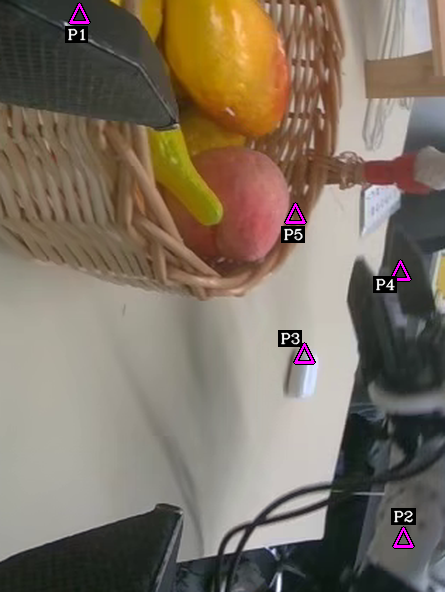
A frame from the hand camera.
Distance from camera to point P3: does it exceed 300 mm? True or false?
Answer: true
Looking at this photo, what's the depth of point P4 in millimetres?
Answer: 383 mm
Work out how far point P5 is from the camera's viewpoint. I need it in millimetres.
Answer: 326 mm
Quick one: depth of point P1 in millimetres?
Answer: 62 mm
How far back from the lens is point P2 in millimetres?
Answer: 380 mm
